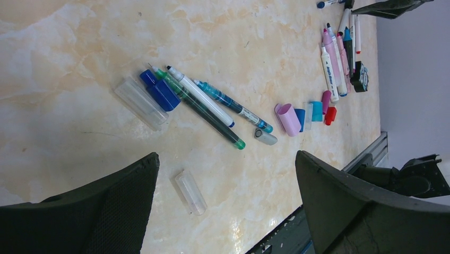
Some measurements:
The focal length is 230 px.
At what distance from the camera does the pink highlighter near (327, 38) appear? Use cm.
Roughly 38.1 cm from the viewpoint.
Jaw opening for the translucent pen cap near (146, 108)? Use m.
About 0.017 m.
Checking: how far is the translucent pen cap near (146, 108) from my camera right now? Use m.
0.165 m from the camera.
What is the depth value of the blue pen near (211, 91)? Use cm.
It's roughly 20.7 cm from the lens.
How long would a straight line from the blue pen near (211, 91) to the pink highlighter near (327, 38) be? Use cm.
About 27.6 cm.
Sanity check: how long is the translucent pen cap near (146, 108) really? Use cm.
My estimate is 4.0 cm.
